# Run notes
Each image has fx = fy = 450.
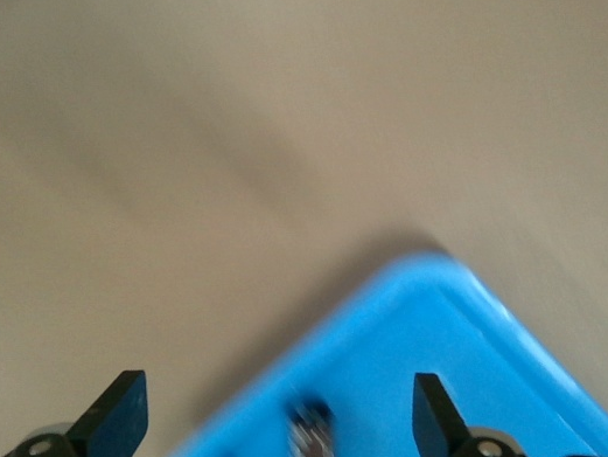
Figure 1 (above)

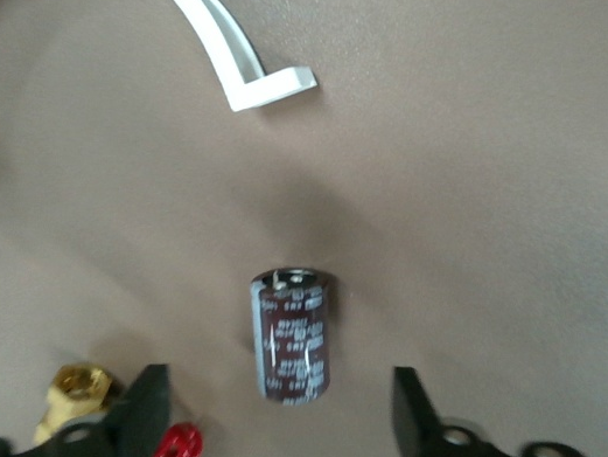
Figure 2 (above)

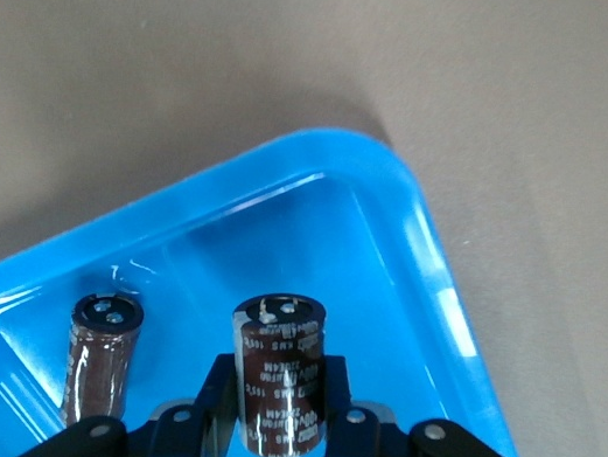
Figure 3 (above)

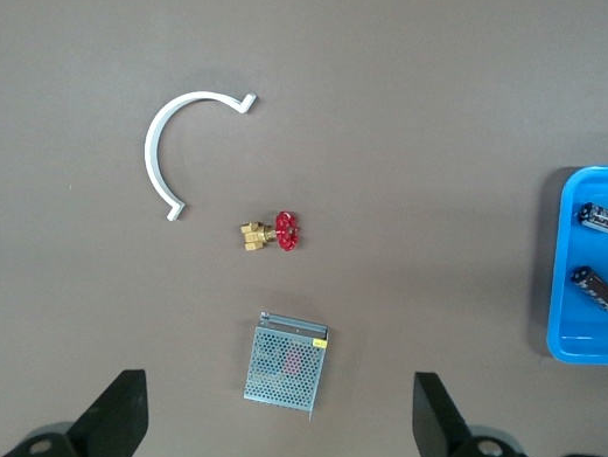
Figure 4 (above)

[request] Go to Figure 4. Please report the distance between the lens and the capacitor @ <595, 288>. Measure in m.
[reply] 0.584 meters
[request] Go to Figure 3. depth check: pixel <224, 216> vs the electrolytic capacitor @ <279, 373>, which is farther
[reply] pixel <224, 216>
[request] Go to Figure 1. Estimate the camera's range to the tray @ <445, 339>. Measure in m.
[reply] 0.292 meters
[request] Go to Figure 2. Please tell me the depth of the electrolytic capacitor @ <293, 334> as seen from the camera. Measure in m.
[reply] 0.169 meters
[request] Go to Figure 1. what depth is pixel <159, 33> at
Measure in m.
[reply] 0.271 meters
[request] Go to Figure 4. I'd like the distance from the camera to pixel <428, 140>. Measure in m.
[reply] 0.591 meters
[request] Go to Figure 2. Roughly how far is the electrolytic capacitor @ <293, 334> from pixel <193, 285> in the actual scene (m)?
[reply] 0.058 meters
